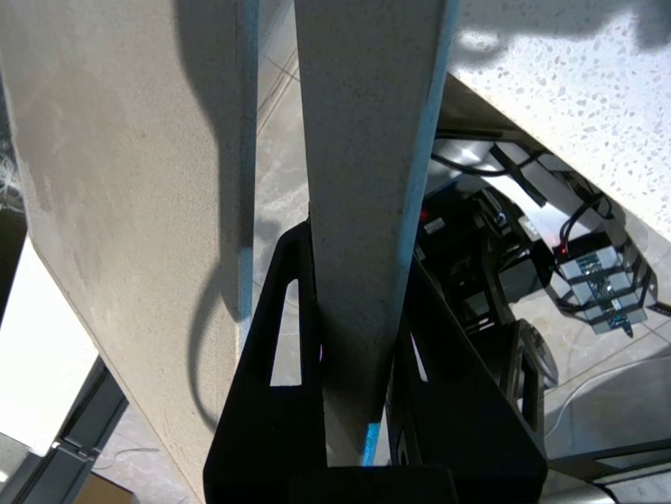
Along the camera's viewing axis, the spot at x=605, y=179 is 11.4 inches out.
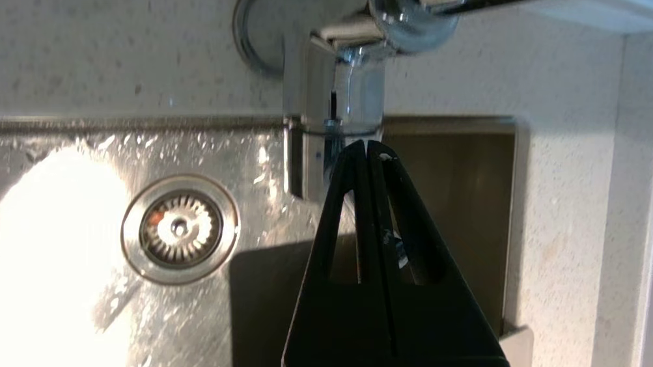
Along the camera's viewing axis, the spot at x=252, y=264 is 18.4 inches out.
